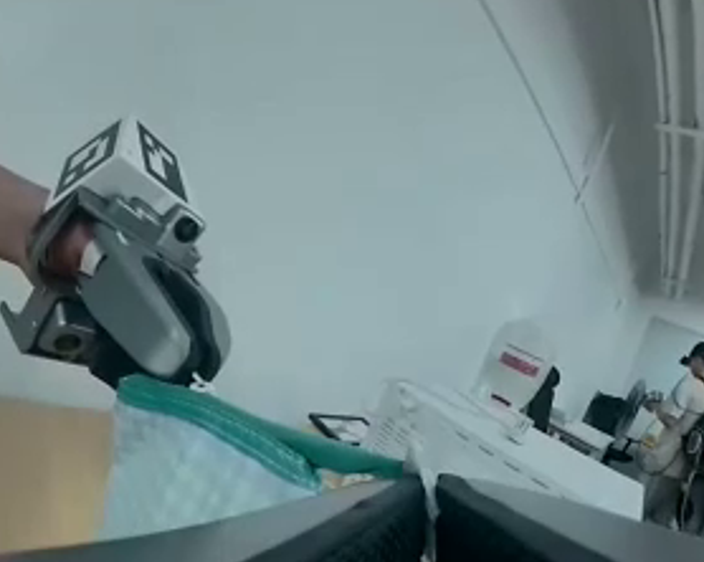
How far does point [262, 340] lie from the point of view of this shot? 99.2 centimetres
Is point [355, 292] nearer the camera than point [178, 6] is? No
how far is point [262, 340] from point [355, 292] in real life 31.4 centimetres
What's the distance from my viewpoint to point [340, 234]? 104.9 centimetres
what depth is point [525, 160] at 151.7 centimetres
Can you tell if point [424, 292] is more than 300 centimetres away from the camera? No
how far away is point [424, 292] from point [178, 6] 109.4 centimetres
